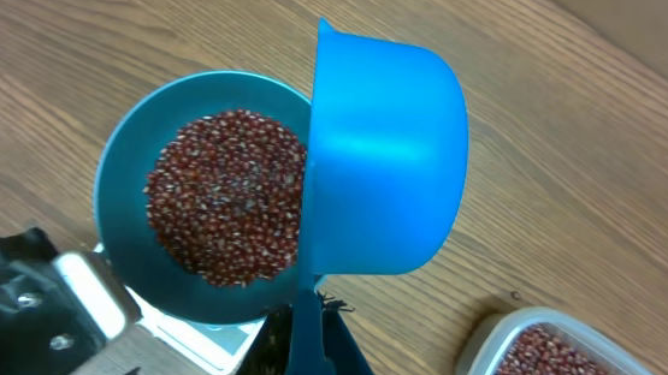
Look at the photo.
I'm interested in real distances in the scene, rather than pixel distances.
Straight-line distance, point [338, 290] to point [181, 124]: 19.7cm.
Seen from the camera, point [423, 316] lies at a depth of 36.4cm.
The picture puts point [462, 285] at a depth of 37.1cm.
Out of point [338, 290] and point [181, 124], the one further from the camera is point [338, 290].
